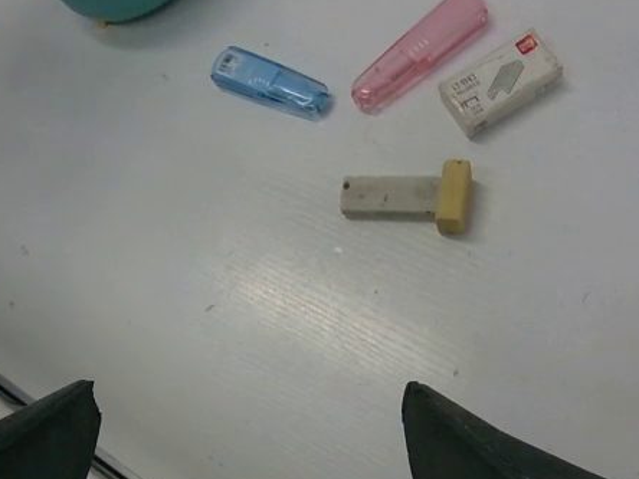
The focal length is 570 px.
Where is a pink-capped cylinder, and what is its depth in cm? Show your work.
Location: (456, 19)
Edge pixels: (405, 35), (433, 68)
Apparent size = sqrt((433 - 405)^2 + (68 - 35)^2) = 43 px
True size: about 2.5 cm
Depth = focal length * true size / apparent size = 570 * 2.5 / 43 = 33.1 cm
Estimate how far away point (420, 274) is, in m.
0.30
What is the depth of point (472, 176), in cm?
29.9
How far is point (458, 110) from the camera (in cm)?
29.5
